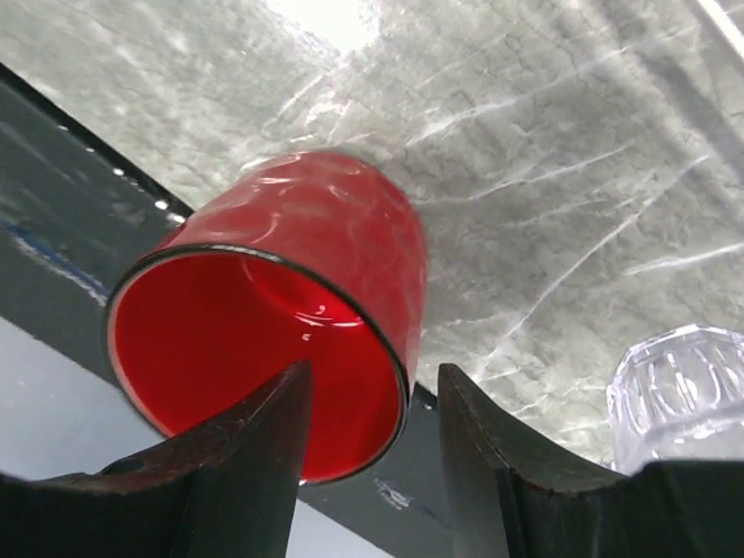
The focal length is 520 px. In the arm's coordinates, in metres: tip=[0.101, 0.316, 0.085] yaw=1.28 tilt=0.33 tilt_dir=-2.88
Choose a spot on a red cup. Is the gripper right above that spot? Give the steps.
Red cup: pixel (299, 265)
Spot straight below the gripper: (410, 256)
Error right in the picture ~ -0.014 m
Error up in the picture ~ 0.041 m
Picture right, in the arm's axes = (cos(yaw), sin(yaw)) = (cos(1.28), sin(1.28)) = (0.287, 0.958)
Picture up, in the arm's axes = (-sin(yaw), cos(yaw)) = (-0.958, 0.287)
Move = error right * picture right + error up * picture up = -0.014 * (0.287, 0.958) + 0.041 * (-0.958, 0.287) = (-0.043, -0.002) m
Goal = tip + move = (0.101, 0.316) + (-0.043, -0.002) = (0.058, 0.314) m
Distance to move = sqrt((-0.043)**2 + (-0.002)**2) = 0.043 m
Lined up (within 0.02 m)? 0.043 >= 0.02, so no
